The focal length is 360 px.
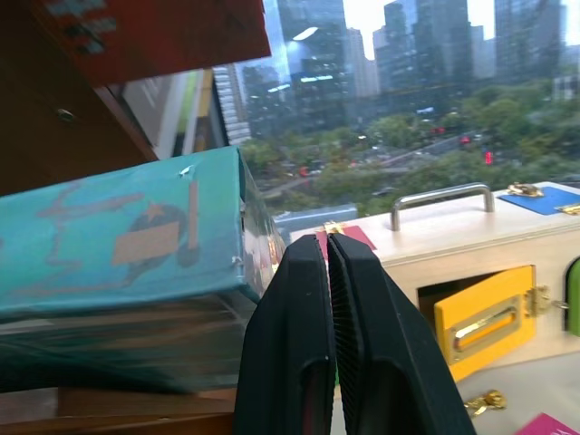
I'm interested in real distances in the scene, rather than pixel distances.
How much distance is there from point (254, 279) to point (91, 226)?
51mm

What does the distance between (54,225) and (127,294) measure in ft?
0.141

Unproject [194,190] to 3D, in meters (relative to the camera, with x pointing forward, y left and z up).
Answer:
(0.095, 0.025, 0.008)

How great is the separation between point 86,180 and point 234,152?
5.0 centimetres

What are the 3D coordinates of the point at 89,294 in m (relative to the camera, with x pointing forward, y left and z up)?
(0.077, 0.043, -0.016)

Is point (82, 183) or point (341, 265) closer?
point (341, 265)

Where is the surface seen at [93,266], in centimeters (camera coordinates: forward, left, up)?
(8.3, 4.6, -1.1)

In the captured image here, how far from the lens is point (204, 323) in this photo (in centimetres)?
8.6

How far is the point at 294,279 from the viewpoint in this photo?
0.073 meters

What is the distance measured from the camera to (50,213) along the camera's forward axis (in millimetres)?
105

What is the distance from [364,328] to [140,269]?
0.162ft

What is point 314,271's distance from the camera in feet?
0.248

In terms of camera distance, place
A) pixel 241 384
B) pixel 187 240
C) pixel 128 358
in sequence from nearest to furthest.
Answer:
pixel 241 384 < pixel 187 240 < pixel 128 358

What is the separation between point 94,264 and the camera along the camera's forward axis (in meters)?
0.084

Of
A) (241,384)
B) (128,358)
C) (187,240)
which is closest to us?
(241,384)

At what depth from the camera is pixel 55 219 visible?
10.2 centimetres

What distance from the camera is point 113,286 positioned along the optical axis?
0.254ft

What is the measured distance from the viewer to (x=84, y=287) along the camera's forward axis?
0.078 meters

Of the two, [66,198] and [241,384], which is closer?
[241,384]

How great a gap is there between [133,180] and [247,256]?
0.172ft

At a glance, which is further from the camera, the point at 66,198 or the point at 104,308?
the point at 66,198

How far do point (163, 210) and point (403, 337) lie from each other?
65mm

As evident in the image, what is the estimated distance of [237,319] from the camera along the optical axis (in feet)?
0.276
